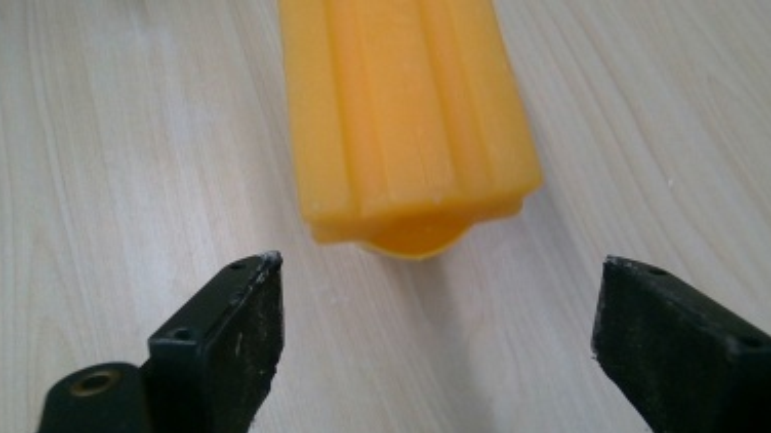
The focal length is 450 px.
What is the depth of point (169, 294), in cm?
20.5
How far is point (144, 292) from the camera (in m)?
0.205
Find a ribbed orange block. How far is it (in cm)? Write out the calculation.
Pixel: (415, 159)
Endpoints: (291, 134), (524, 113)
Apparent span = sqrt((524 - 291)**2 + (134 - 113)**2) = 234 px
True span ~ 7.1 cm
Distance from the camera = focal length * true span / apparent span = 450 * 7.1 / 234 = 13.7 cm
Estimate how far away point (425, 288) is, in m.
0.207
